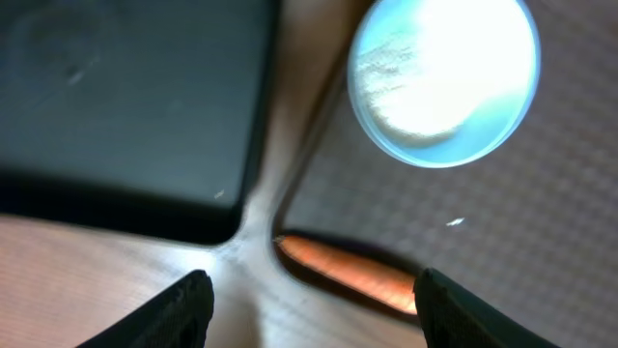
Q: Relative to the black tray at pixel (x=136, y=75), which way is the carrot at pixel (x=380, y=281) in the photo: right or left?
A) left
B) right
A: B
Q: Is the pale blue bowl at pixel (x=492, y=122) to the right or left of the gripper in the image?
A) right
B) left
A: A
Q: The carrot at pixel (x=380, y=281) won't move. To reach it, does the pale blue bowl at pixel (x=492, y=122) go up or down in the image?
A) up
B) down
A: B
